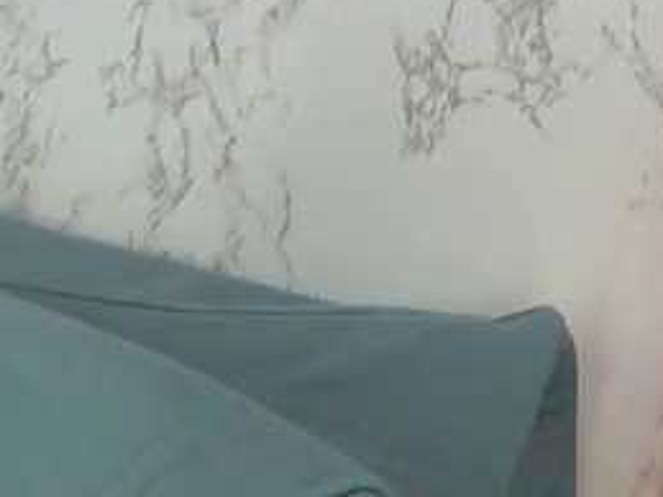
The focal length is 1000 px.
Estimate the distance from the camera to pixel (31, 495). Give it in millimeters.
Answer:
262
From the camera, how far is pixel (193, 183)? Give it in millimeters.
Answer:
375
How far does the camera sit from pixel (426, 178)? Give it in millimeters.
Answer:
380
